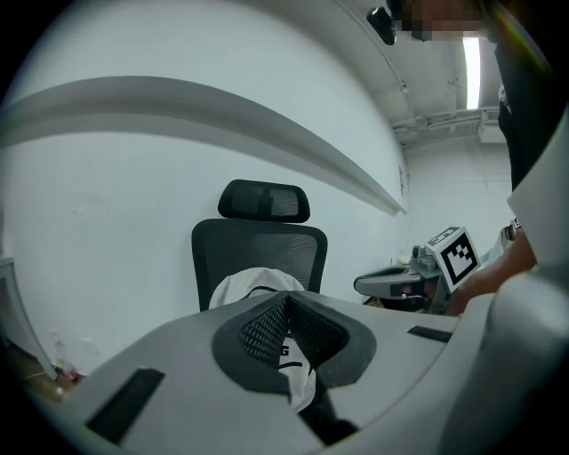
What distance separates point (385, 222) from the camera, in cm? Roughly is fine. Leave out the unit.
166
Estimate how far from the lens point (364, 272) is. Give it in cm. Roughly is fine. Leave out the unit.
129
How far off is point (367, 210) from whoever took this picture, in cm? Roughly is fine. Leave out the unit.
127
